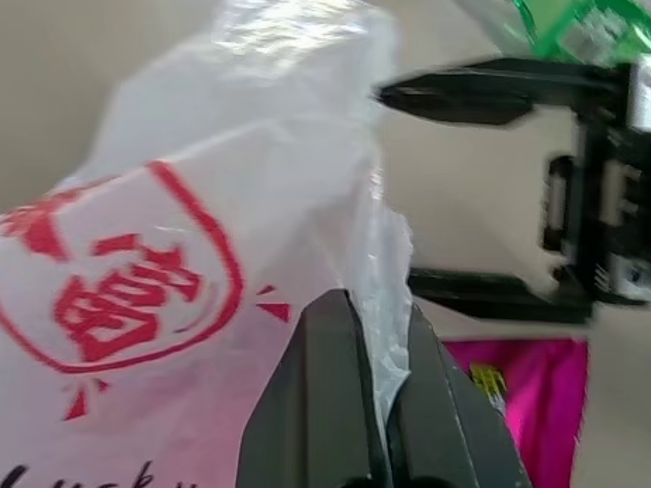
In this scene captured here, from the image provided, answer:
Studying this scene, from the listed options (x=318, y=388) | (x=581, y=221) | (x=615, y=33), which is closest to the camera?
(x=318, y=388)

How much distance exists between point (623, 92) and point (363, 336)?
158mm

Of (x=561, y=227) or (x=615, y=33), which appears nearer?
(x=561, y=227)

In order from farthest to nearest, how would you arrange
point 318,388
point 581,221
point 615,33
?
point 615,33 > point 581,221 > point 318,388

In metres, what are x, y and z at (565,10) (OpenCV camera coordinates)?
(0.151, -0.147, 0.361)

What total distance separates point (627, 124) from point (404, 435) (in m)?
0.163

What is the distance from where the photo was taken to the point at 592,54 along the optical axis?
0.360m

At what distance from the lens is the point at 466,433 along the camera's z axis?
0.210 feet

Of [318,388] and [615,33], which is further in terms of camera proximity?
[615,33]

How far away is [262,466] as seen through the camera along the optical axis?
61 mm

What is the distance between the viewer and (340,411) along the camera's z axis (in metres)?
0.063

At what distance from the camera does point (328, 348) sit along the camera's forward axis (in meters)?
0.072

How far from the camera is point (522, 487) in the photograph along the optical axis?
2.40 inches

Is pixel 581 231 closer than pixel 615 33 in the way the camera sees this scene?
Yes

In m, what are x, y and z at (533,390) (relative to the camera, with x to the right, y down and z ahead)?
(0.098, 0.069, 0.262)

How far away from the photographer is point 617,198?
187 millimetres

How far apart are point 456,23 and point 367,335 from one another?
36.2 cm

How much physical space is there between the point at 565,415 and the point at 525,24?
0.257 m

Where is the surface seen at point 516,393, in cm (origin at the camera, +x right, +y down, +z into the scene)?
(8.8, 6.9, 25.8)

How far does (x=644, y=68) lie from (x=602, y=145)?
26 millimetres

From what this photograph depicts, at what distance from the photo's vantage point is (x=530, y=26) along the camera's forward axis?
0.377m

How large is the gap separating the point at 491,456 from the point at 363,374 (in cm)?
1.7

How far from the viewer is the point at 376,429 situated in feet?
0.208
